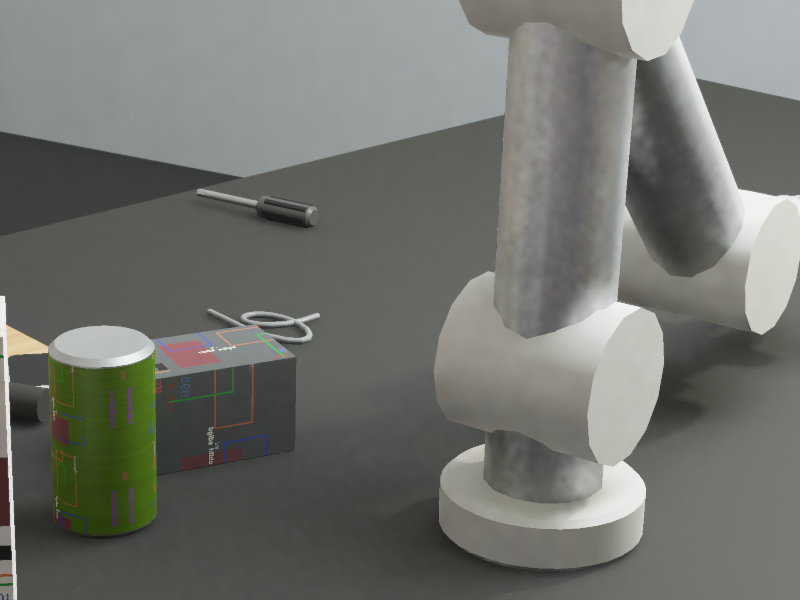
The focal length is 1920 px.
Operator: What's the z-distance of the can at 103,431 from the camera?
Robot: That's 46.6in.
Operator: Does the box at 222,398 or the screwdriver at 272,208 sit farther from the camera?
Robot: It's the screwdriver.
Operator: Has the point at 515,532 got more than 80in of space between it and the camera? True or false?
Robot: False
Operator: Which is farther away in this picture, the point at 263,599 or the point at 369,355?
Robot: The point at 369,355, it's more distant.
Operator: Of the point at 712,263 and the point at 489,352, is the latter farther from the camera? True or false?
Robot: False
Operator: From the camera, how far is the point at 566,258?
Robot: Estimated at 45.2in.
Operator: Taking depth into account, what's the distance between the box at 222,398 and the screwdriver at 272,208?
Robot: Roughly 22.0in.
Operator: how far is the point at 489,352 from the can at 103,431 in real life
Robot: That's roughly 9.5in.
